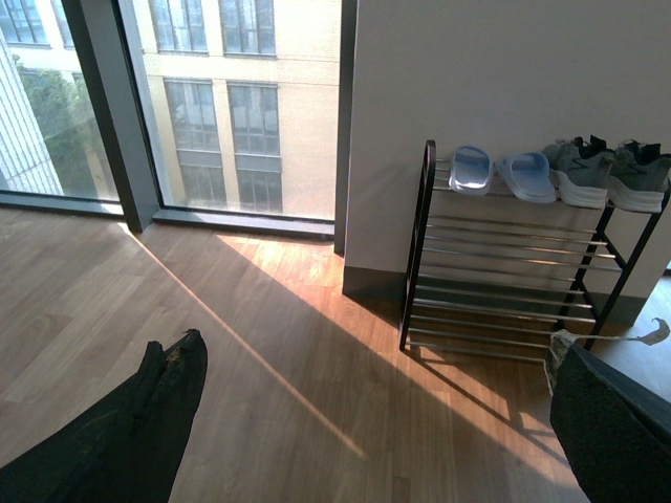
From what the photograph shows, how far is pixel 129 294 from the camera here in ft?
4.428

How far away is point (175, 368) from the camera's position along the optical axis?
0.277 feet

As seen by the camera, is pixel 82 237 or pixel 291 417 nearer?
pixel 291 417

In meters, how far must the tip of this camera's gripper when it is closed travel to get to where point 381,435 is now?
0.896

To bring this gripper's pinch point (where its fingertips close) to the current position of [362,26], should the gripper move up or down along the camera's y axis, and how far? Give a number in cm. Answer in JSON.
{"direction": "up", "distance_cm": 52.9}

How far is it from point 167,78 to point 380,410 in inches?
51.43

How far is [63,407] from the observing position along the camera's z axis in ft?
3.247

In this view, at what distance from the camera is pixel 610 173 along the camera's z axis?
812mm

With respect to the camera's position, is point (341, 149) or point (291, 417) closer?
point (291, 417)

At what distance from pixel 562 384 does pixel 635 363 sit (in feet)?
4.115

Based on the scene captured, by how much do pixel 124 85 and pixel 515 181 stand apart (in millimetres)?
1373

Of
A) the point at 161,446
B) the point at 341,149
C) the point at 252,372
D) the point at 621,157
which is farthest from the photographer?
the point at 341,149

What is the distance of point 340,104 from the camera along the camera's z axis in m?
1.326

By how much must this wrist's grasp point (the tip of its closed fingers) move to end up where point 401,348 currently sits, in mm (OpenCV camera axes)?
(167, 222, 1017)

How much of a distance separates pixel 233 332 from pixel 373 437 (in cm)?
50.1

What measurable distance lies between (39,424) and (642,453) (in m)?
1.194

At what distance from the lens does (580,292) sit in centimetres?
118.9

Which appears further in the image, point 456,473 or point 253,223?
point 253,223

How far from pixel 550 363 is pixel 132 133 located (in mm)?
1761

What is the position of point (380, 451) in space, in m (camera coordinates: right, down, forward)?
(0.095, 0.411, 0.885)

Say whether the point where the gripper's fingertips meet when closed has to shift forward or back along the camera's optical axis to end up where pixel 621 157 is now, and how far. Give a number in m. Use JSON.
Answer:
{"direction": "forward", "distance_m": 0.701}

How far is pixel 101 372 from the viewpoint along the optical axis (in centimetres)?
108.0

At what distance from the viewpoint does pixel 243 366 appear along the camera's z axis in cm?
108.4

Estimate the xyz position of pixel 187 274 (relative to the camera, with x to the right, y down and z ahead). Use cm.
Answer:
(-51.3, 5.7, 144.7)

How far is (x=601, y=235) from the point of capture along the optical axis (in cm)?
107.9

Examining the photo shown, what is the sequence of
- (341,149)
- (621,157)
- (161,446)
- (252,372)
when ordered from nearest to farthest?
(161,446) < (621,157) < (252,372) < (341,149)

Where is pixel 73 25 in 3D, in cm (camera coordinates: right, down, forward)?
(-83.7, -74.3, 132.7)
